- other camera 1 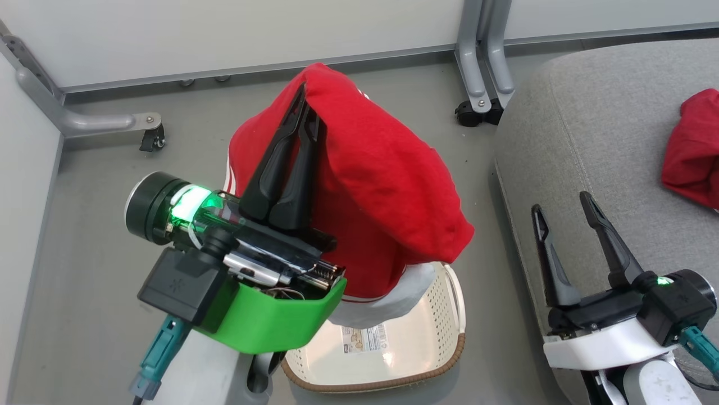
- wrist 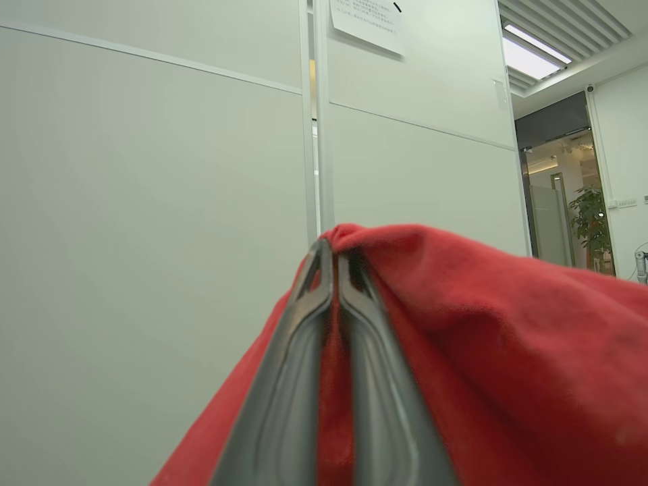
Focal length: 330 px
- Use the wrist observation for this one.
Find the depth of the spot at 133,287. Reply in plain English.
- The spot at 133,287 sits about 662 mm away.
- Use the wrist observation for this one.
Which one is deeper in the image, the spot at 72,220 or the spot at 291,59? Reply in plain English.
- The spot at 291,59 is deeper.
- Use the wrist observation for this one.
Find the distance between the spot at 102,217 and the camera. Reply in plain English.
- About 641 mm.
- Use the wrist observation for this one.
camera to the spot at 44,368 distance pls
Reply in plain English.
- About 577 mm from the camera.
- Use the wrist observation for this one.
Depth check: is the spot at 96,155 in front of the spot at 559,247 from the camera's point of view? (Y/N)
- Y
